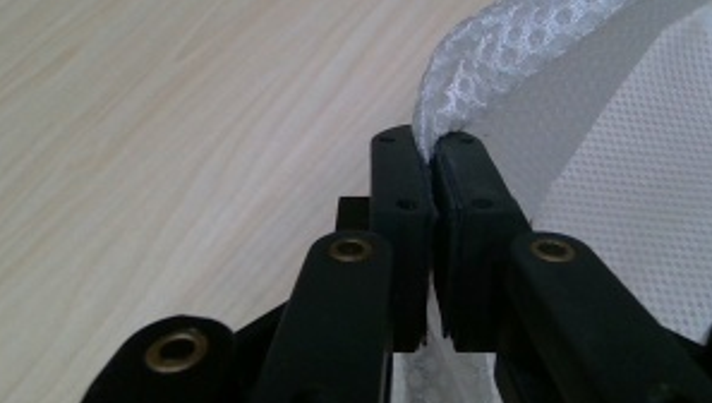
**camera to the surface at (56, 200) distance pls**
28.7 cm

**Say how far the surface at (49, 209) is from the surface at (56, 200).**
0.6 cm

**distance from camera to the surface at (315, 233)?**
26.3 cm

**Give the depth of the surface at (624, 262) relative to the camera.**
23.5 cm

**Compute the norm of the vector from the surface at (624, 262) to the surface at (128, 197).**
25.0 cm

